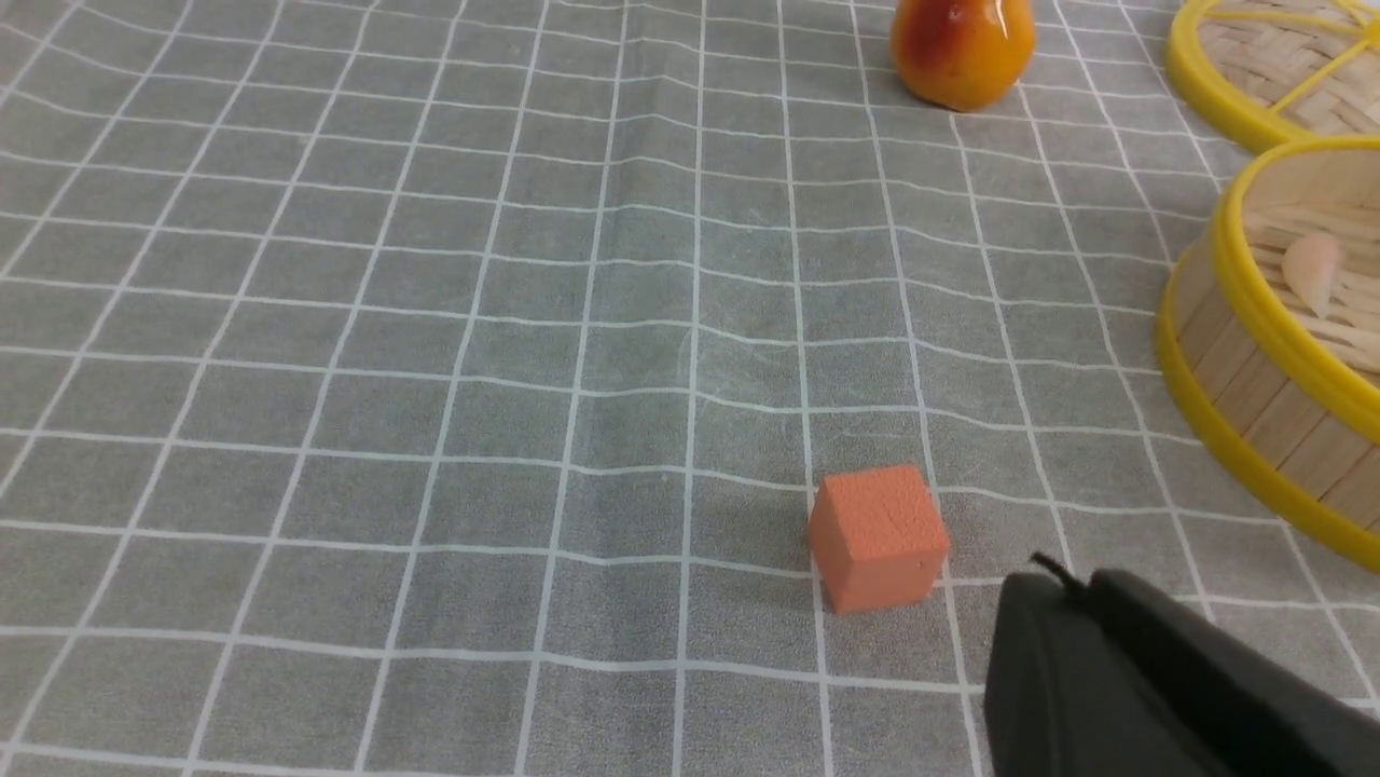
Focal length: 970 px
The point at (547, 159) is 0 mm above the table.
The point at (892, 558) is 32 mm above the table.
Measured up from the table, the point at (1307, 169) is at 50 mm.
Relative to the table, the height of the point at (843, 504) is 34 mm.
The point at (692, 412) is 0 mm above the table.
